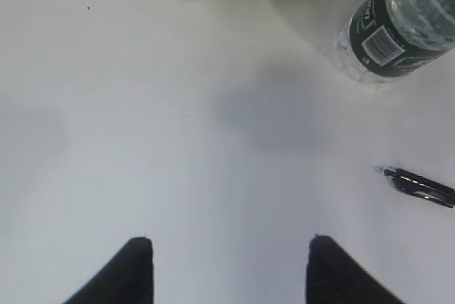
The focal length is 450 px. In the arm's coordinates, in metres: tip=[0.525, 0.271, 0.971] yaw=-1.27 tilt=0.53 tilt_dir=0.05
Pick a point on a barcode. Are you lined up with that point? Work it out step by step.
Barcode: pixel (381, 47)
Going straight down, the gripper lands at: (186, 234)
Offset right in the picture ≈ 0.119 m
Offset up in the picture ≈ 0.121 m
Picture right, in the arm's axes = (cos(yaw), sin(yaw)) = (cos(-1.27), sin(-1.27)) = (0.296, -0.955)
Picture up, in the arm's axes = (-sin(yaw), cos(yaw)) = (0.955, 0.296)
Move = offset right · picture right + offset up · picture up = 0.119 · (0.296, -0.955) + 0.121 · (0.955, 0.296) = (0.151, -0.078) m
Target = tip + move = (0.525, 0.271) + (0.151, -0.078) = (0.676, 0.193) m
Length of the move = √(0.151² + (-0.078)²) = 0.170 m
Lined up (within 0.02 m)? 0.170 ≥ 0.02, so no
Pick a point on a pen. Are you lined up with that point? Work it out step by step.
Pen: pixel (411, 183)
Going straight down, the gripper lands at: (186, 234)
Offset right in the picture ≈ 0.166 m
Offset up in the picture ≈ 0.038 m
Picture right, in the arm's axes = (cos(yaw), sin(yaw)) = (cos(-1.27), sin(-1.27)) = (0.296, -0.955)
Picture up, in the arm's axes = (-sin(yaw), cos(yaw)) = (0.955, 0.296)
Move = offset right · picture right + offset up · picture up = 0.166 · (0.296, -0.955) + 0.038 · (0.955, 0.296) = (0.085, -0.147) m
Target = tip + move = (0.525, 0.271) + (0.085, -0.147) = (0.610, 0.124) m
Length of the move = √(0.085² + (-0.147)²) = 0.170 m
Lined up (within 0.02 m)? 0.170 ≥ 0.02, so no
